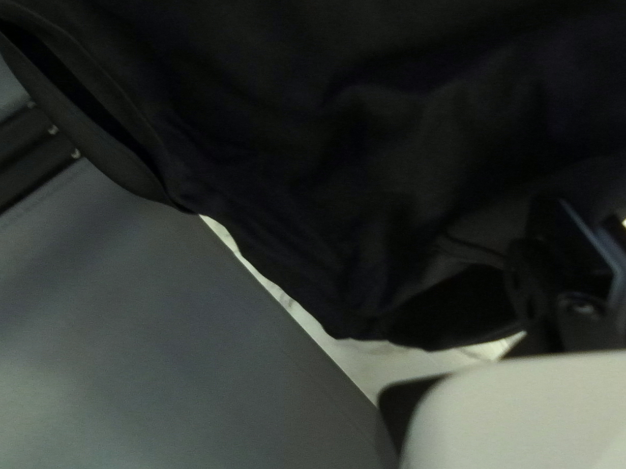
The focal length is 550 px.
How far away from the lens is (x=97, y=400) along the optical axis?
0.394 meters

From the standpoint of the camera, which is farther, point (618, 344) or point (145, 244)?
point (145, 244)

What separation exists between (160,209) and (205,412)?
0.543 ft

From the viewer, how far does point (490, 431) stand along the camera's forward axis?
6.7 cm

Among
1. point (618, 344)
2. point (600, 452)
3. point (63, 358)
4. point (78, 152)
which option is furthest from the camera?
point (78, 152)

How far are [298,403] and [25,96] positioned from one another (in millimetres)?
324

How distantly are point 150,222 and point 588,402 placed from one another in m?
0.413

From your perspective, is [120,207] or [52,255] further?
[120,207]

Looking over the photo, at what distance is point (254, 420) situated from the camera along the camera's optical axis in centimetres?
45.5

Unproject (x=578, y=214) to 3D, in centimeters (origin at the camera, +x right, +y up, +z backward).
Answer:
(6.7, 0.5, -13.6)

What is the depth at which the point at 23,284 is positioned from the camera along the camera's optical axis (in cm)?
38.6

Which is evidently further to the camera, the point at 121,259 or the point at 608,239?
the point at 121,259

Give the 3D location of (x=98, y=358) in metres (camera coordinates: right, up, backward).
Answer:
(-0.153, -0.089, -0.401)

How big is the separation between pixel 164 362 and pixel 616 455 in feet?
1.310

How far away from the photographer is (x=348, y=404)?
1.669 ft

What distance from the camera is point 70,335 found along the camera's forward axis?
1.293 ft

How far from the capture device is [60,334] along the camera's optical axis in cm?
39.1

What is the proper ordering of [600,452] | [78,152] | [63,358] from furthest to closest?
[78,152]
[63,358]
[600,452]

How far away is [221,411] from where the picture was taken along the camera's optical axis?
44.2 cm

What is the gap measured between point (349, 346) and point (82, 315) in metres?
0.206

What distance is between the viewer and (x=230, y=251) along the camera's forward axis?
477 millimetres

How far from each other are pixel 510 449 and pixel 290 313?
1.349ft

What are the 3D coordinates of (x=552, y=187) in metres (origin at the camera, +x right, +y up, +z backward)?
(0.066, 0.013, -0.149)
